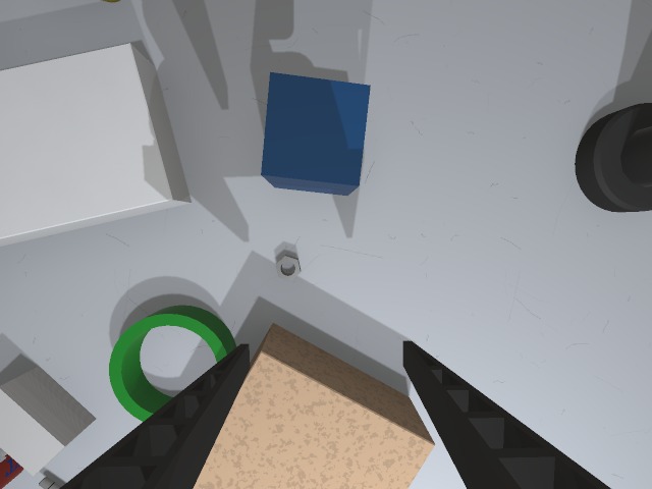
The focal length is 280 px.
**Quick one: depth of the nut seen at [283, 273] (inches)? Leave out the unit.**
9.5

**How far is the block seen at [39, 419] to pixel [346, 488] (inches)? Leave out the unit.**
9.5

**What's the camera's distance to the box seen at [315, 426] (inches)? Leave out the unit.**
7.9

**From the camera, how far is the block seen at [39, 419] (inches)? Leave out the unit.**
8.6

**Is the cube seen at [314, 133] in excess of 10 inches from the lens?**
no

